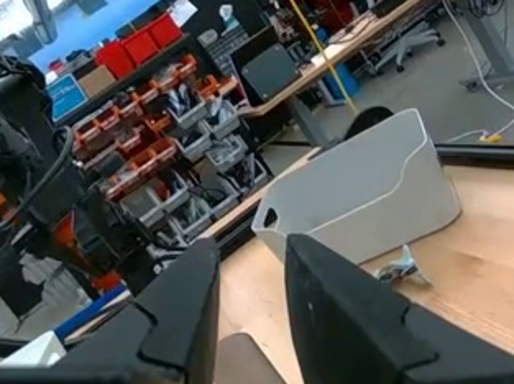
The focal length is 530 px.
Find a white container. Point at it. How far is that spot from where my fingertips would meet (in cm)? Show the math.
Where the fingertips would meet: at (249, 257), depth ≈ 10.9 cm
White container: at (344, 189), depth ≈ 62.5 cm
Forward = object depth − fingertip depth = 62.5 − 10.9 = 51.6 cm
Right of the fingertips ≈ 16.1 cm
Down from the fingertips ≈ 0.8 cm
Distance = √(forward² + right² + down²) = √(51.6² + 16.1² + 0.8²) = 54.1 cm
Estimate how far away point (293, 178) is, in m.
0.66
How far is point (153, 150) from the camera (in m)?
2.46
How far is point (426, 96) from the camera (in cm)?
368.5
